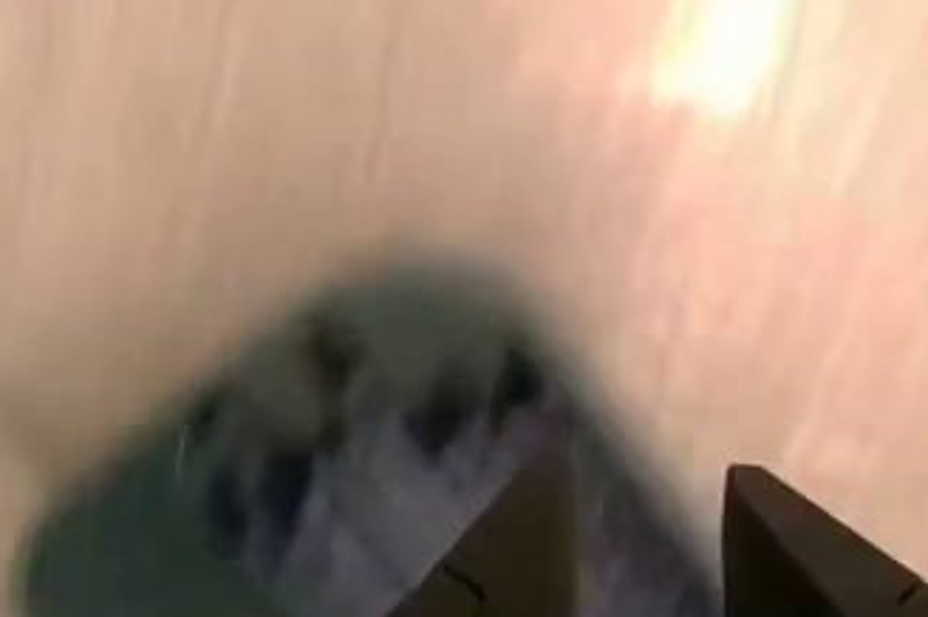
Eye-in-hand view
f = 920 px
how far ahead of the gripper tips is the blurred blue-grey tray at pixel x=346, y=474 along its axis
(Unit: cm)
8.4 centimeters.
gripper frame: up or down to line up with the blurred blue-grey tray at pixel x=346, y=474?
Move down.
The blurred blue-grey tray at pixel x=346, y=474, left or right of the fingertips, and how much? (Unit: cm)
6.0 centimeters left, approximately.
